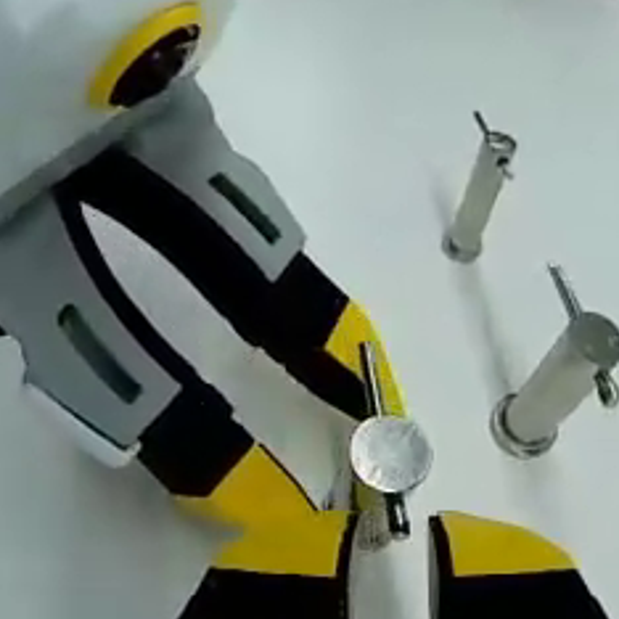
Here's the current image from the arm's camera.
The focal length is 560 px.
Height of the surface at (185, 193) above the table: 8 centimeters
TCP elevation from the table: 5 centimeters
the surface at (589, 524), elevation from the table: 0 centimeters
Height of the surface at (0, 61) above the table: 14 centimeters
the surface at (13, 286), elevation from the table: 9 centimeters
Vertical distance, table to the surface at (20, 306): 9 centimeters
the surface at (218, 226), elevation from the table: 7 centimeters
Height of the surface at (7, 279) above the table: 9 centimeters
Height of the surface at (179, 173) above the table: 8 centimeters
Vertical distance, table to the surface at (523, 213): 0 centimeters
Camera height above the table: 18 centimeters
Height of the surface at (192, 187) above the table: 8 centimeters
